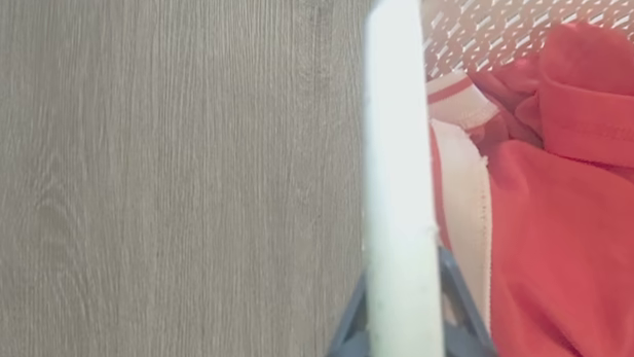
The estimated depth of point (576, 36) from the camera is 17.3cm.
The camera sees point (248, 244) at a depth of 46.3cm.
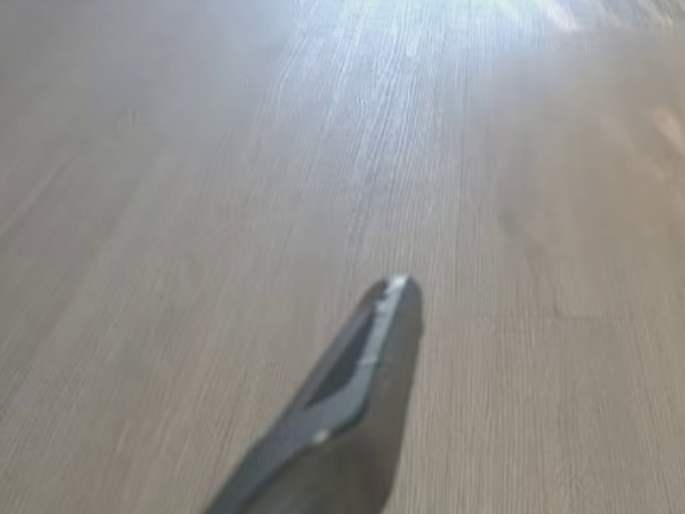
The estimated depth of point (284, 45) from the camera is 122.7cm.
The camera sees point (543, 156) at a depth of 97.9cm.
